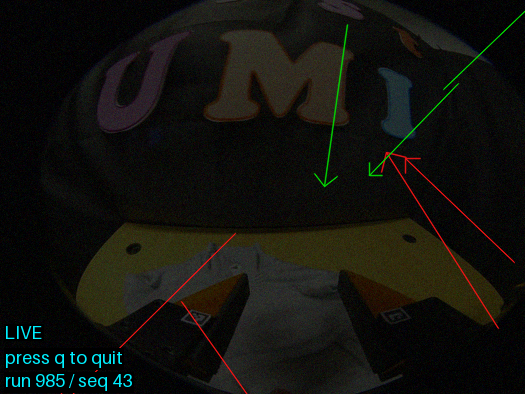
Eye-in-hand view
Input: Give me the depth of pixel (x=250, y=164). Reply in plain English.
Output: 39.3 cm from the camera.
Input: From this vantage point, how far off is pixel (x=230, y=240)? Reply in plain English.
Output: 43.7 cm.
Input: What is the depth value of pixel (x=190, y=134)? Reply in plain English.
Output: It's roughly 35.0 cm from the lens.
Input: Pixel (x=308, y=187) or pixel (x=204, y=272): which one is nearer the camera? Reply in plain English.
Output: That would be pixel (x=204, y=272).
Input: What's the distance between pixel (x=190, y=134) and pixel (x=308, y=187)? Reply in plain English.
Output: They're about 31.6 cm apart.
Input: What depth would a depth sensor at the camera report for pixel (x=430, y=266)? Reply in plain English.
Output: I'd estimate 27.1 cm.
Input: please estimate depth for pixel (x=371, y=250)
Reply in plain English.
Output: Maybe 37.0 cm.
